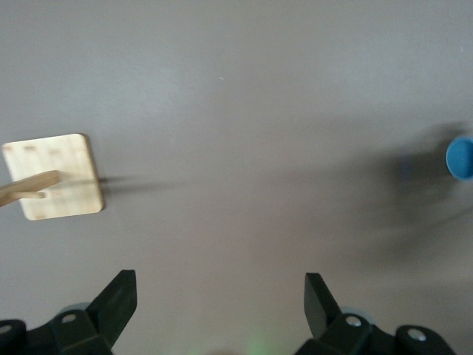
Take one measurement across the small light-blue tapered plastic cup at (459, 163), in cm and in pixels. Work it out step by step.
Actual size: about 8.0 cm
Opposite edges: (459, 137), (459, 179)
Apparent size = 179 - 137 = 42 px
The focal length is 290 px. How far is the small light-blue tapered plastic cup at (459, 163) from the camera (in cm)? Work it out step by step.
Distance from the camera = focal length * actual size / apparent size = 290 * 8.0 / 42 = 55.2 cm
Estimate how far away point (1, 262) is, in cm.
61.9
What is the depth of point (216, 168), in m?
0.57
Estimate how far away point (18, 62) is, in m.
0.52
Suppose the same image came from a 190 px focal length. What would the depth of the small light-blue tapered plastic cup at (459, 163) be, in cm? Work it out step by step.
Distance from the camera = focal length * actual size / apparent size = 190 * 8.0 / 42 = 36.2 cm
